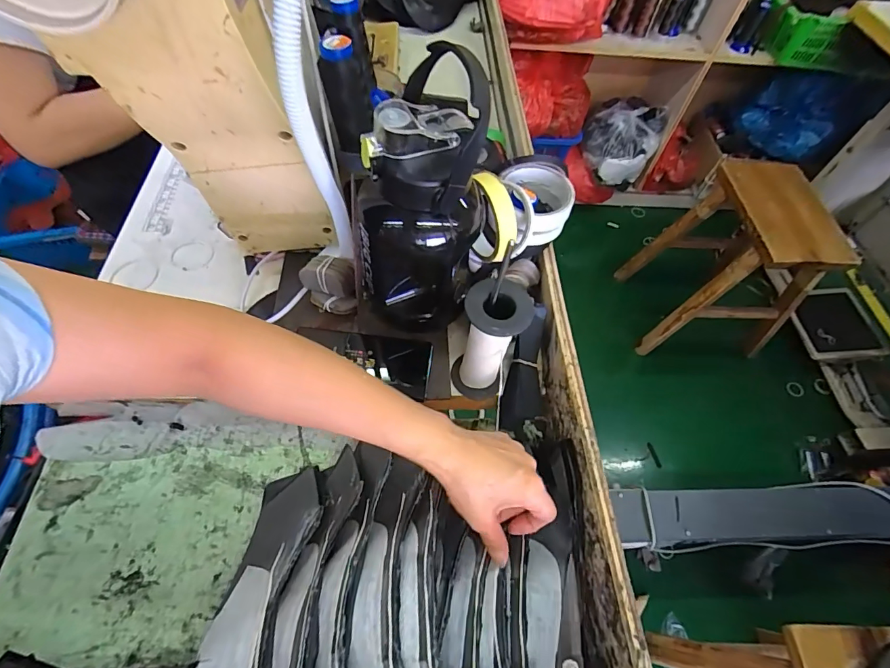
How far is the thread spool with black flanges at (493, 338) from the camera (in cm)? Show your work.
Edges: (512, 281), (457, 391)
Actual size ~ 12.3 cm
Apparent size = sqrt((512 - 457)**2 + (391 - 281)**2) = 123 px
Focal length ~ 430 px
Depth = focal length * actual size / apparent size = 430 * 12.3 / 123 = 43.0 cm
